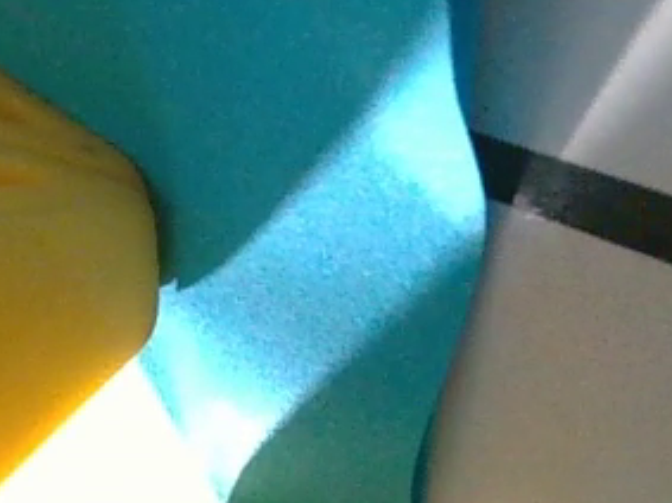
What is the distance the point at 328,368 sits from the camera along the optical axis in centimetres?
7.5

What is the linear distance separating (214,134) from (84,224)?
12 millimetres

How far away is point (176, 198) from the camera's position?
3.06 inches

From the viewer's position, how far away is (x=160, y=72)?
7.2 centimetres

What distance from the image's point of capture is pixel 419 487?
0.246 feet

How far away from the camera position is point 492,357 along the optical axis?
66 millimetres

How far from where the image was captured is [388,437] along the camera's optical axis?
0.074m

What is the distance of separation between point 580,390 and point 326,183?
0.071 feet

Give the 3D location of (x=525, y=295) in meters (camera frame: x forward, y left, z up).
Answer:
(0.063, -0.012, -0.003)

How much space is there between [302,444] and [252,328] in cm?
1.1

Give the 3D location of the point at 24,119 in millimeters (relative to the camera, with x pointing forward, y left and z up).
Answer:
(78, 27, 11)

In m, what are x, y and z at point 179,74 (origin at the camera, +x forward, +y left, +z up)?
(0.071, 0.012, 0.014)

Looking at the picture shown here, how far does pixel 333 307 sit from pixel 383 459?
1.3 centimetres

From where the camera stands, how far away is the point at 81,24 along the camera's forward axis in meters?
0.075

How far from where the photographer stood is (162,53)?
71 millimetres

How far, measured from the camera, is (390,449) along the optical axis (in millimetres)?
74

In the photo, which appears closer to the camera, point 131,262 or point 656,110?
point 656,110
